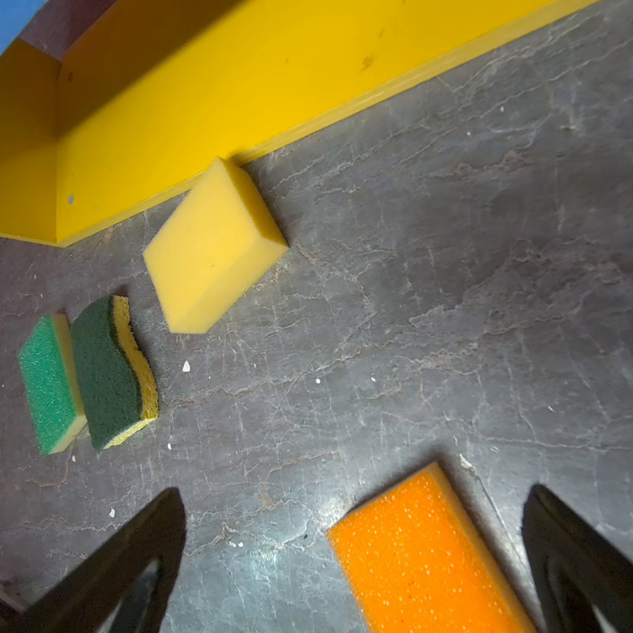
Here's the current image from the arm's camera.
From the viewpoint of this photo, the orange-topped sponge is 16.8 cm away.
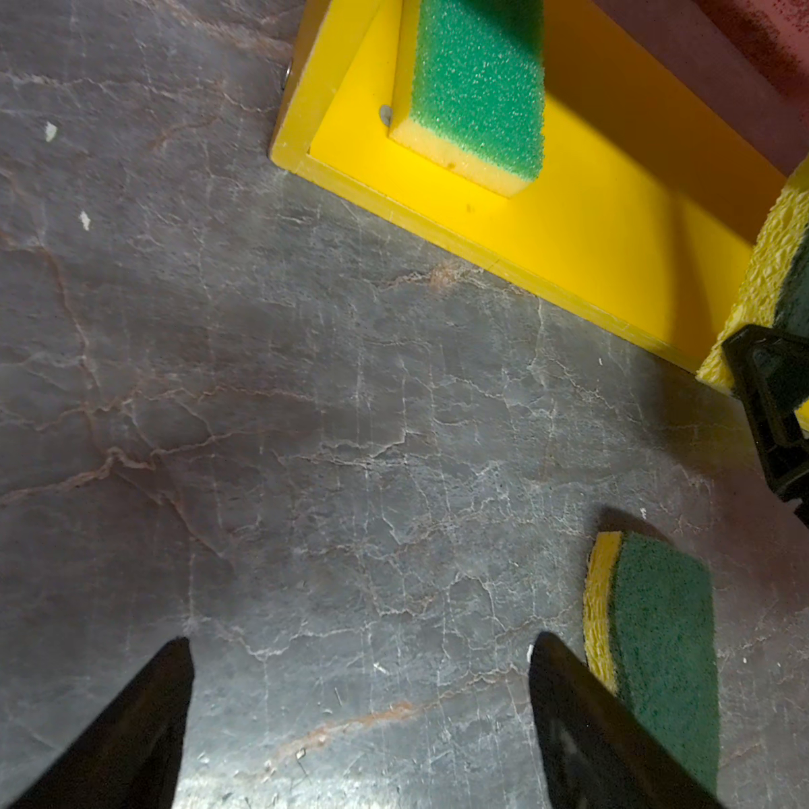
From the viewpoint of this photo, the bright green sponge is 19.6 cm away.
